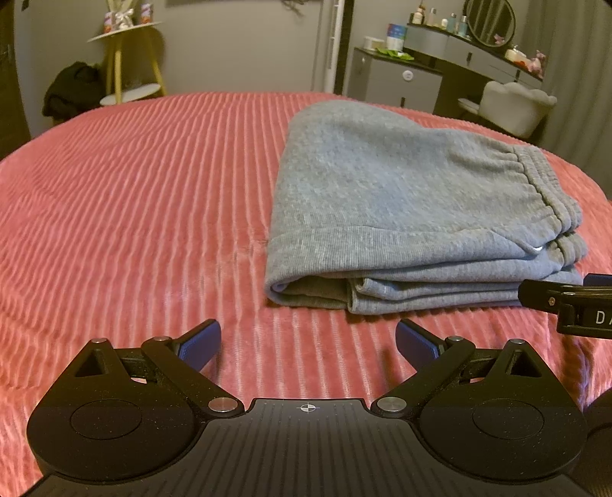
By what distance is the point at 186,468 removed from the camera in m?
0.042

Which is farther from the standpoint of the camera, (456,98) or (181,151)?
(456,98)

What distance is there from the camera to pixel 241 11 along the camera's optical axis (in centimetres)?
127.2

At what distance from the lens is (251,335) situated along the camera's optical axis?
16.8 centimetres

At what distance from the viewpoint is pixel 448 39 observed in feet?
3.443

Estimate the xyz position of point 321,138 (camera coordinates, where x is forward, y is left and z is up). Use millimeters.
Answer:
(245, -18, 101)

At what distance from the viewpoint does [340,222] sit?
0.595 ft

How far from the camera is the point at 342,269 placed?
15.8cm

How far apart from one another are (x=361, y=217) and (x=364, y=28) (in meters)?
1.756

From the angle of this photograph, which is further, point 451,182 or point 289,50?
point 289,50

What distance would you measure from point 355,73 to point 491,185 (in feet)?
4.817

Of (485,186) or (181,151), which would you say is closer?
(485,186)

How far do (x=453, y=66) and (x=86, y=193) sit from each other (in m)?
1.717

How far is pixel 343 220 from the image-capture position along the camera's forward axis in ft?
0.600

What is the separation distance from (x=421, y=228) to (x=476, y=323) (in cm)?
8.4

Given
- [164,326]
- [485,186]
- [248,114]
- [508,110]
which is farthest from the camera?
[508,110]

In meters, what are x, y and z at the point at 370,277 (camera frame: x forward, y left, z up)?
(0.163, -0.039, -0.015)

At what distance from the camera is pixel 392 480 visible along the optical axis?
4.0 cm

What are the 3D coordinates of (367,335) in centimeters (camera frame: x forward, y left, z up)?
(17.4, -4.1, -5.3)

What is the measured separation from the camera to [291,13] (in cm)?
132.2

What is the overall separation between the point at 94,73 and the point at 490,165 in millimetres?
2075

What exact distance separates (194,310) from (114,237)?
11.3cm

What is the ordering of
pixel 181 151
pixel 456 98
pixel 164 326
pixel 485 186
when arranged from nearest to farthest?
1. pixel 164 326
2. pixel 485 186
3. pixel 181 151
4. pixel 456 98
